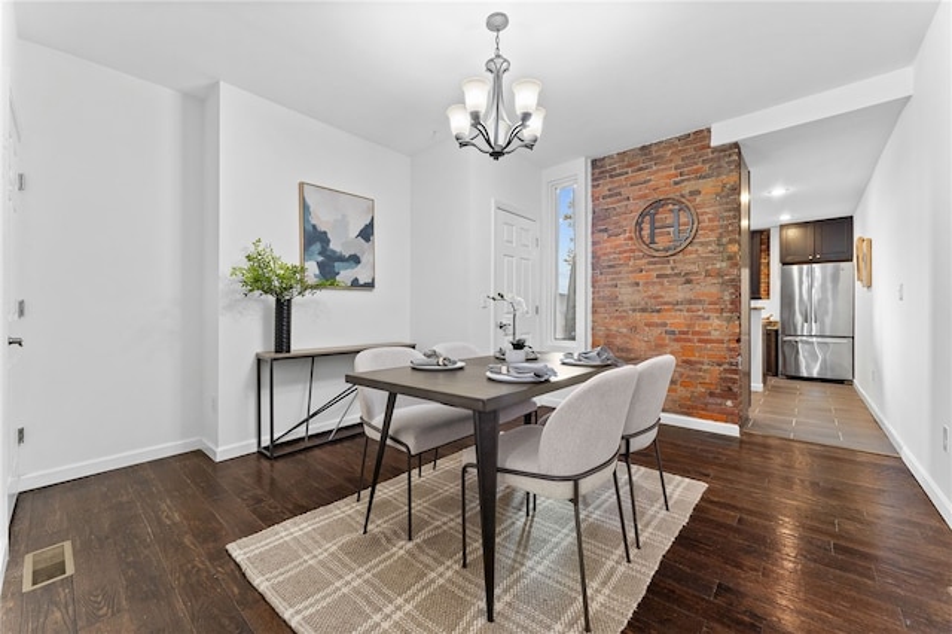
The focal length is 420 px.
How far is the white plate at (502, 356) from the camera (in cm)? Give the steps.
Edge pixels: (493, 355), (539, 355)
Physical size ~ 26.8 cm
Size in pixels = 539 - 493 = 46 px
Depth = focal length * physical size / size in pixels = 420 * 26.8 / 46 = 244.7 cm
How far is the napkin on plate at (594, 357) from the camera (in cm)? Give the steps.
Edge pixels: (560, 360), (615, 355)
Physical size ~ 31.1 cm
Size in pixels = sqrt((615 - 560)**2 + (360 - 355)**2) = 55 px
Depth = focal length * physical size / size in pixels = 420 * 31.1 / 55 = 237.5 cm
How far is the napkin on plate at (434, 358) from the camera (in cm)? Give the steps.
Edge pixels: (410, 363), (458, 360)
Physical size ~ 24.6 cm
Size in pixels = sqrt((458 - 410)**2 + (363 - 360)**2) = 48 px
Depth = focal length * physical size / size in pixels = 420 * 24.6 / 48 = 215.2 cm
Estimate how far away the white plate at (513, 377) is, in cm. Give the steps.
Edge pixels: (486, 376), (548, 379)
Physical size ~ 25.7 cm
Size in pixels = sqrt((548 - 486)**2 + (379 - 376)**2) = 62 px
Depth = focal length * physical size / size in pixels = 420 * 25.7 / 62 = 174.1 cm
